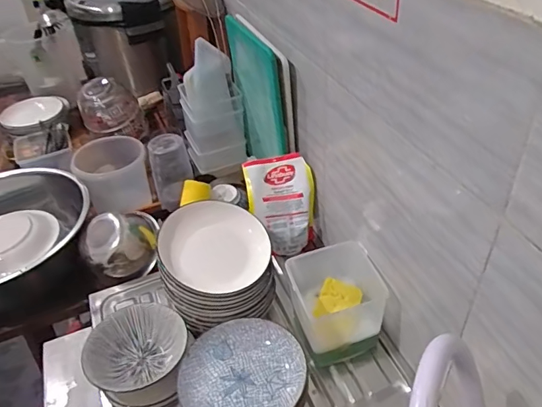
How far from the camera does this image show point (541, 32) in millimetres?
367

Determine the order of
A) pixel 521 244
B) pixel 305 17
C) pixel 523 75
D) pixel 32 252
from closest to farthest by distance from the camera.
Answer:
pixel 523 75, pixel 521 244, pixel 305 17, pixel 32 252

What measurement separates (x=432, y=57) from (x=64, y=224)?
0.921 meters

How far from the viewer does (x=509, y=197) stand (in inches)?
17.68

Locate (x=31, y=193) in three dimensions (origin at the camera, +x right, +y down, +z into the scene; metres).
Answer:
(-0.610, -0.024, 1.194)

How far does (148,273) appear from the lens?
3.177ft

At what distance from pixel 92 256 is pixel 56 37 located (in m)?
0.864

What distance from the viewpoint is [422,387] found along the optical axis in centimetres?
37.2

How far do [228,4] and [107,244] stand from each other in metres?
0.589

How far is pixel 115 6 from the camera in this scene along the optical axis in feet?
4.559

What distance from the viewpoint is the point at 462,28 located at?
0.451m

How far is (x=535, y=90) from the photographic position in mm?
383

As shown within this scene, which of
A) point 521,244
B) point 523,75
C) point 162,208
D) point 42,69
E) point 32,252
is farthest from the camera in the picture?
point 42,69

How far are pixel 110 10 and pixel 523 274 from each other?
51.81 inches

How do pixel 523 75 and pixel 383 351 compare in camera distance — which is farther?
pixel 383 351

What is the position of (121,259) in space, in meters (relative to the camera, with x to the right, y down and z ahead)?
(-0.311, 0.116, 0.967)

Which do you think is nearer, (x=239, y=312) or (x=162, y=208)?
(x=239, y=312)

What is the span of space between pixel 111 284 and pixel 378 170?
0.592 metres

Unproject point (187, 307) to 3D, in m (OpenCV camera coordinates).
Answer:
(-0.142, 0.176, 0.786)

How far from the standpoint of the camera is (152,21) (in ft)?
4.589

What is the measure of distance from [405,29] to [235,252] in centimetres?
45.9

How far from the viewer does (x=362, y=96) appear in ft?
2.219

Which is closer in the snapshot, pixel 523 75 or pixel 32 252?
pixel 523 75
